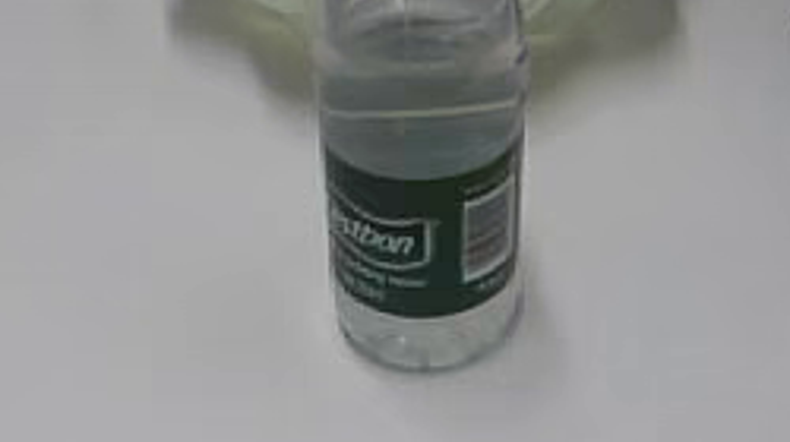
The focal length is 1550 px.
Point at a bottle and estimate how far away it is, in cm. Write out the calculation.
Pixel: (421, 55)
Edges: (317, 66), (526, 66)
Span in pixels = 526 - 317 = 209 px
Real span ~ 5.6 cm
Distance = focal length * real span / span in pixels = 1550 * 5.6 / 209 = 41.5 cm
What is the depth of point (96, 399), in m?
0.480
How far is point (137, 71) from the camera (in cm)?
59.2
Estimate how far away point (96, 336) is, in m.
0.499
